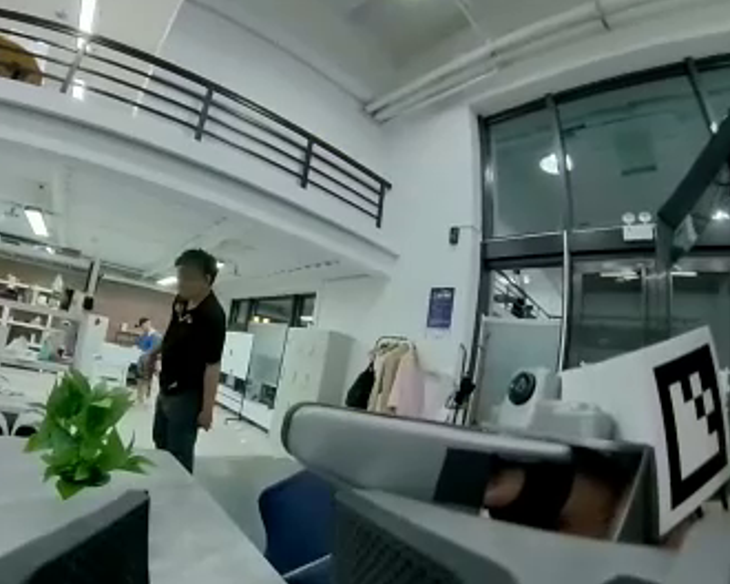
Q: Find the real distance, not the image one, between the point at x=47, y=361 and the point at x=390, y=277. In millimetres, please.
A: Approximately 3904 mm.
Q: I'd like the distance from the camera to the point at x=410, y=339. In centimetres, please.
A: I'd say 365.8 cm.
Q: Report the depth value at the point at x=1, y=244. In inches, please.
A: About 57.3 in.
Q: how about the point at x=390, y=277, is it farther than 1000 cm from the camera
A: No.
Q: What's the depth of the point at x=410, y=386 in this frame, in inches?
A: Estimated at 134.6 in.
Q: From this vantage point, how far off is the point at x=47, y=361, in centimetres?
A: Roughly 169.7 cm from the viewpoint.
